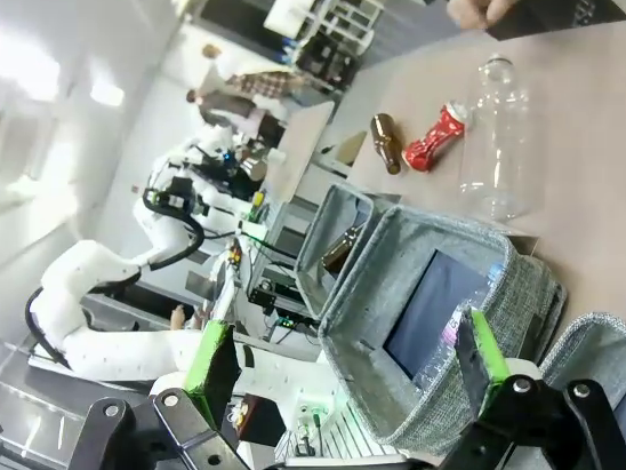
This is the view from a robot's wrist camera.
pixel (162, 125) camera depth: 470 centimetres.
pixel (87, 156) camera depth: 381 centimetres.
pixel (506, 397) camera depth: 10 centimetres.
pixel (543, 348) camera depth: 34 centimetres.
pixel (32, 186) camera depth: 297 centimetres.
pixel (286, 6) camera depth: 462 centimetres.
